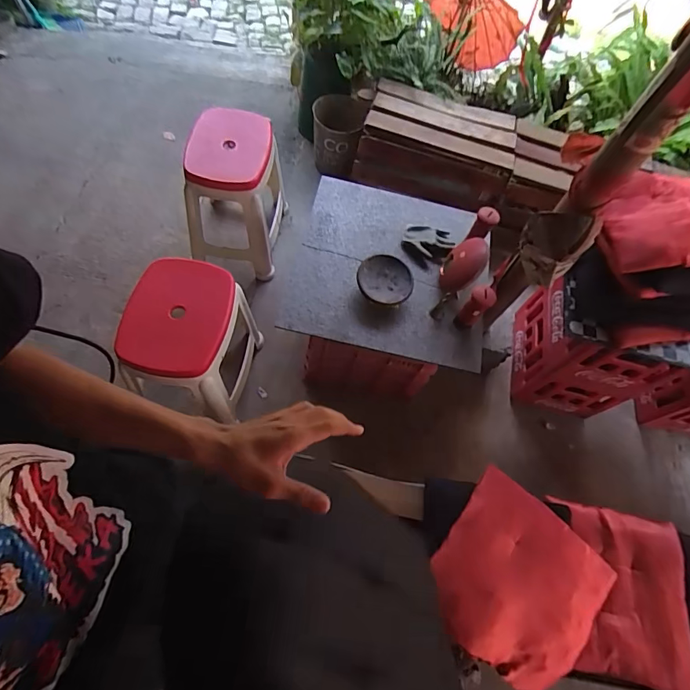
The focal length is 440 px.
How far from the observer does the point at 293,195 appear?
177.5 cm

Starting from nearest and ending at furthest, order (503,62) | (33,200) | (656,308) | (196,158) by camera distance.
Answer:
(656,308) < (196,158) < (33,200) < (503,62)

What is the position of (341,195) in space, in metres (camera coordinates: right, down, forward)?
(-0.010, -0.466, 1.358)

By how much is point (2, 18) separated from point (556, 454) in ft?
8.900

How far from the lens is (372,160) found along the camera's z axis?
1.623 metres

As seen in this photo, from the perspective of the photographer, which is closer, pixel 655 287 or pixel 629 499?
pixel 655 287

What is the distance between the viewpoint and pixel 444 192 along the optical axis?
1681 millimetres

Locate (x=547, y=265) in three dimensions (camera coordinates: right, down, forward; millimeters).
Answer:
(473, -185, 1019)

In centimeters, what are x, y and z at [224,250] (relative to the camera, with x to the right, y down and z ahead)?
(-41.1, -32.3, 148.1)

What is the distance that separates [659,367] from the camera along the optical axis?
116.2 centimetres

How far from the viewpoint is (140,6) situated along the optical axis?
83.83 inches

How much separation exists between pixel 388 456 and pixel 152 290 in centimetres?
96.8

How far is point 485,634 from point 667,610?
46.3 centimetres

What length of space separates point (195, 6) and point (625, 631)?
2975 millimetres

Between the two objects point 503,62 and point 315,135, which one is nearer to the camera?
point 315,135

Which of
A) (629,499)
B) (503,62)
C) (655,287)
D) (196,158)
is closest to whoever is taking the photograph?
(655,287)

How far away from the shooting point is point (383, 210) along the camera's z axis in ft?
4.473

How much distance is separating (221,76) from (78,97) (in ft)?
1.875

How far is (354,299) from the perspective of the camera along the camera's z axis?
1.243 m

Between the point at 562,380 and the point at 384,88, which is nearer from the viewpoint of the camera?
the point at 562,380

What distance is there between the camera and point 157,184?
5.350ft

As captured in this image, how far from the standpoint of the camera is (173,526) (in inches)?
19.79

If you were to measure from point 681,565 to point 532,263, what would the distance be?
2.599 ft
